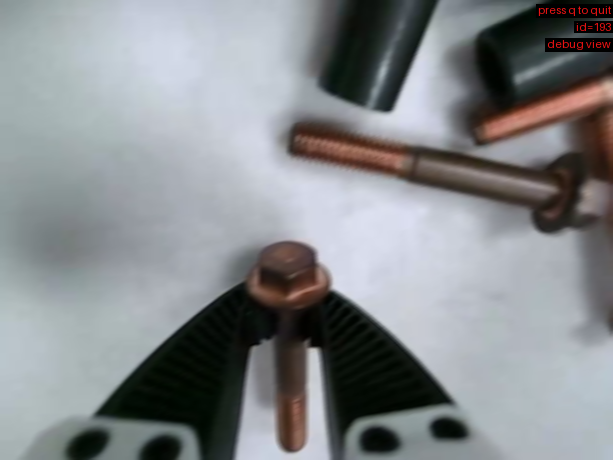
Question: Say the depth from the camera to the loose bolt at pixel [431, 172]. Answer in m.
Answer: About 0.105 meters.

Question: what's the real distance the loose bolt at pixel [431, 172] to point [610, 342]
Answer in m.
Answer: About 0.090 meters.

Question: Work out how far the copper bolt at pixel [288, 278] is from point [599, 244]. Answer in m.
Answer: About 0.091 meters.

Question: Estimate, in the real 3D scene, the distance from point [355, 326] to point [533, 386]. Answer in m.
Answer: About 0.079 meters.

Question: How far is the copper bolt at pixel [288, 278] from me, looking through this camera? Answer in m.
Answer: About 0.109 meters.

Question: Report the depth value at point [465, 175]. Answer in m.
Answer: About 0.105 meters.

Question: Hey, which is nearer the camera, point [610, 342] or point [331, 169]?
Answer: Point [331, 169].

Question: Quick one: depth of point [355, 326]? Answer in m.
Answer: About 0.108 meters.

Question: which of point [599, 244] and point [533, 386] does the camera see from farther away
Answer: Point [533, 386].

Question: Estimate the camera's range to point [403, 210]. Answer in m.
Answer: About 0.120 meters.

